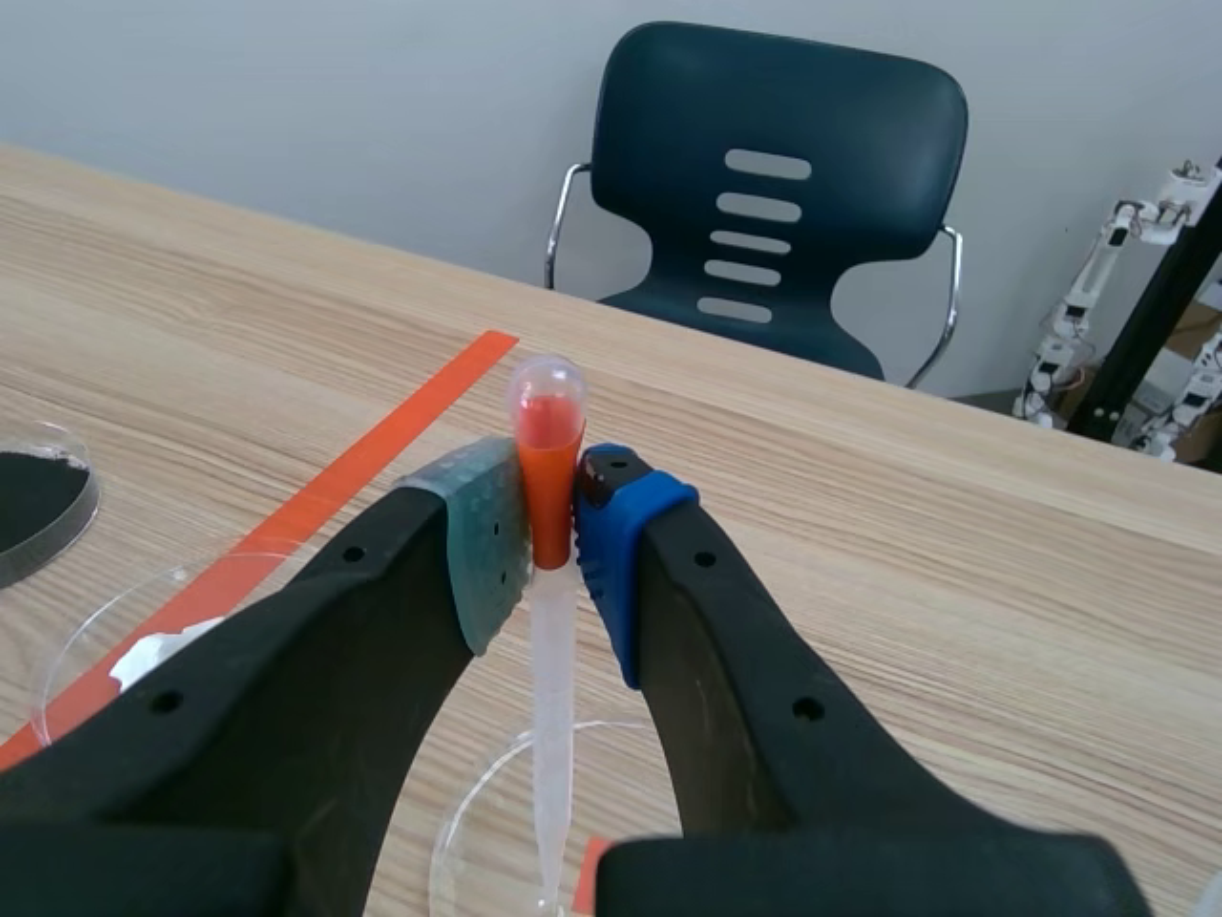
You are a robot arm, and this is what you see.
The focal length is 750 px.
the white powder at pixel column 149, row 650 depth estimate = 0.214 metres
